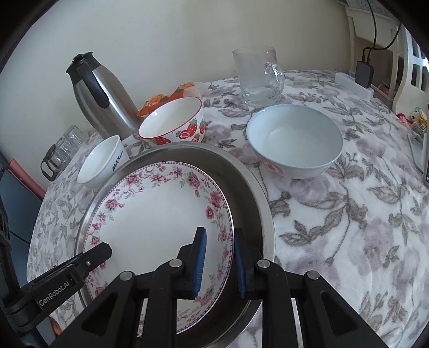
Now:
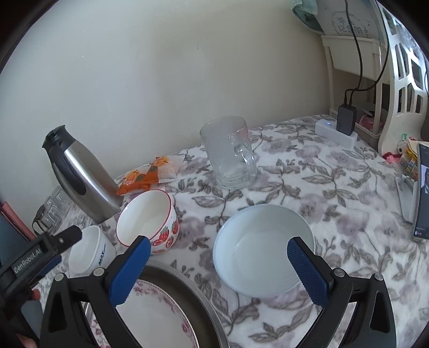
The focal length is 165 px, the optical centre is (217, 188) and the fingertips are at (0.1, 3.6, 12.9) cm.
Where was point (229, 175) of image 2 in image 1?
[255, 94]
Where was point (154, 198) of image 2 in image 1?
[184, 103]
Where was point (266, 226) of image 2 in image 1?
[299, 124]
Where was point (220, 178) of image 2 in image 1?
[246, 97]
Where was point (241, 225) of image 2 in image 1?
[275, 117]
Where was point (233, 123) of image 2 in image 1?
[263, 50]
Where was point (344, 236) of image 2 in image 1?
[365, 156]
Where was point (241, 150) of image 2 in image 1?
[272, 65]
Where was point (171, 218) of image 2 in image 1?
[201, 113]
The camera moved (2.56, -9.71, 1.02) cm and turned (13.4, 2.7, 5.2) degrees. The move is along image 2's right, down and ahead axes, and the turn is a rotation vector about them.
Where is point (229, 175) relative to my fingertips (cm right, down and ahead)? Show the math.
Same point in image 1: (255, 94)
Lens distortion: too large to triangulate
Estimated depth ≈ 29.9 cm
Right of the camera = (x - centre x) × depth / focal length = (229 - 217) × 29.9 / 165 = 2.2 cm
Down from the camera = (y - centre y) × depth / focal length = (175 - 188) × 29.9 / 165 = -2.4 cm
From the fingertips = (right, down, depth) - fingertips = (2.2, -2.4, 29.9) - (0.1, 3.6, 12.9) = (2.1, -6.0, 17.0) cm
Between the fingers? no
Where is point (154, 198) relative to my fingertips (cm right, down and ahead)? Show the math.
Same point in image 1: (184, 103)
Lens distortion: too large to triangulate
Estimated depth ≈ 28.9 cm
Right of the camera ≈ -11.7 cm
Down from the camera ≈ 1.7 cm
From the fingertips = (right, down, depth) - fingertips = (-11.7, 1.7, 28.9) - (0.1, 3.6, 12.9) = (-11.8, -1.9, 16.0) cm
Between the fingers? no
